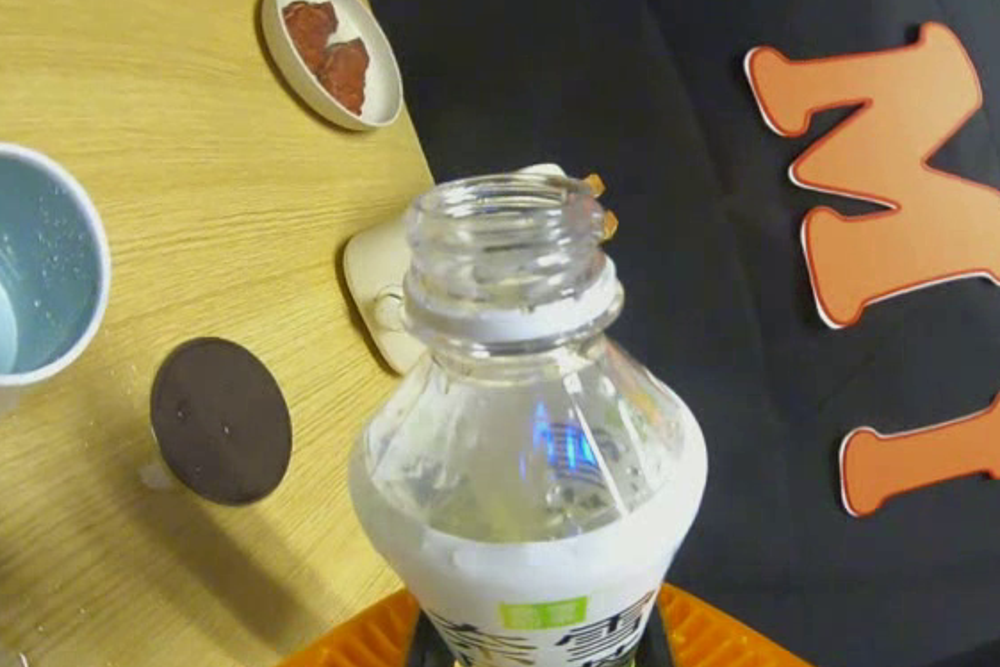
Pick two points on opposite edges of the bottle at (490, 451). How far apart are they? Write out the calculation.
True size ≈ 5.5 cm
Edge pixels: (368, 422), (701, 501)
Apparent size = √((701 − 368)² + (501 − 422)²) = 342 px
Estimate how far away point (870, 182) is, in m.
0.531
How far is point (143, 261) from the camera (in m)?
0.258
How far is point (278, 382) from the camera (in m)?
0.336
